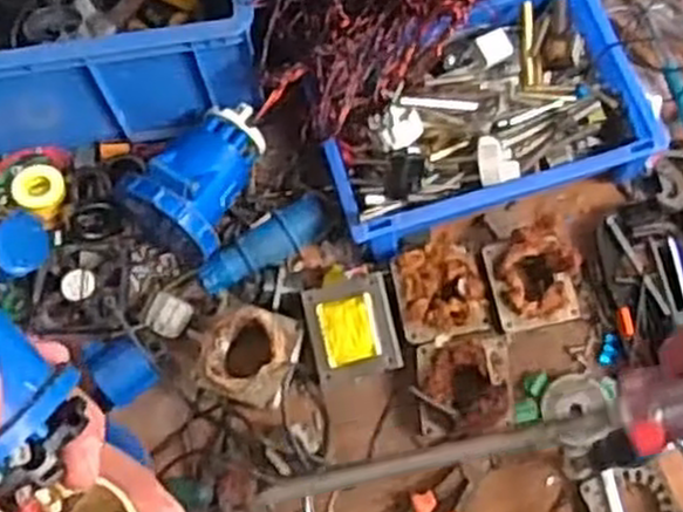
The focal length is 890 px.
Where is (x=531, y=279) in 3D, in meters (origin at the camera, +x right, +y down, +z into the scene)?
(0.189, 0.022, 0.880)

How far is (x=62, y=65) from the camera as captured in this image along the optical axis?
2.598 ft

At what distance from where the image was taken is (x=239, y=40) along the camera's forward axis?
81.0 cm

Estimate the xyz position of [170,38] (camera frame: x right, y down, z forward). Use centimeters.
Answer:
(-15.1, -19.5, 79.7)

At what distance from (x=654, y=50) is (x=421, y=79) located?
0.265 metres

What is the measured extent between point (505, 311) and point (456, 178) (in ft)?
0.433

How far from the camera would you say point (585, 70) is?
86.8 cm

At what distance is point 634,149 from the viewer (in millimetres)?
822

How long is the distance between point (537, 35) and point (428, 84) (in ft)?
0.402

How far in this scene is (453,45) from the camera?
86.6 cm

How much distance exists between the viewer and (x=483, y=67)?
2.818 feet

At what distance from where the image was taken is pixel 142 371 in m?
0.842

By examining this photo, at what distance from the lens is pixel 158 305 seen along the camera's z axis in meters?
0.854

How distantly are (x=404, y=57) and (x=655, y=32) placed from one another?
0.936 feet

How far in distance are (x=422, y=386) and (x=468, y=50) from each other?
0.326 m

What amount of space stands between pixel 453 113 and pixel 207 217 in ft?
0.829

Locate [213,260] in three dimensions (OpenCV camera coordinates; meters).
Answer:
(-0.117, 0.002, 0.855)

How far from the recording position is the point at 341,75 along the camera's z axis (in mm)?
818
